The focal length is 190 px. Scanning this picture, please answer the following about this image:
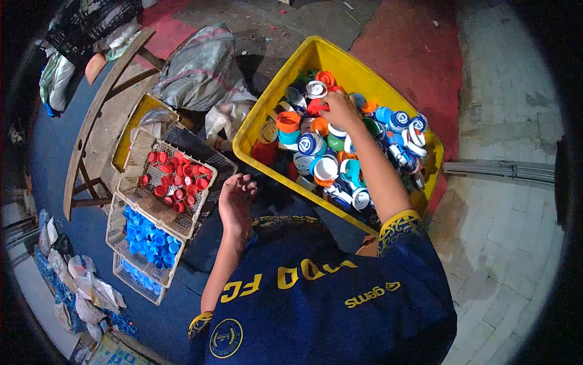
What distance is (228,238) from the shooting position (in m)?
0.364

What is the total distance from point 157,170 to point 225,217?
722 millimetres

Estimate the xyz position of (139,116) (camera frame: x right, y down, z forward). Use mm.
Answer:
(-1068, -491, 983)

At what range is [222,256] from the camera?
364mm

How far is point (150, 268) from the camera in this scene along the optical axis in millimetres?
806

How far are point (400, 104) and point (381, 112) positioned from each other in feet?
0.254

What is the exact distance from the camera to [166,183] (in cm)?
82.8

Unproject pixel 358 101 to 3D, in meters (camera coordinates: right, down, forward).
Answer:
(0.249, -0.278, 0.556)

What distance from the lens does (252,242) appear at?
410 mm

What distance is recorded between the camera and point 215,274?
36.2 cm

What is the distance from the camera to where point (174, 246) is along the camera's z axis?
0.833m

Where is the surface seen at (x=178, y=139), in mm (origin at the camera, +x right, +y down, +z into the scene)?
(-550, -226, 822)

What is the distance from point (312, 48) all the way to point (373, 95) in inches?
10.18

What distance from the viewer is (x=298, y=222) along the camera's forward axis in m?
0.573

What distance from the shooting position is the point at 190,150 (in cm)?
84.0

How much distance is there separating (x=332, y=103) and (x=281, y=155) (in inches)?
8.90

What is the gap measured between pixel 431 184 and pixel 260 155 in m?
0.594
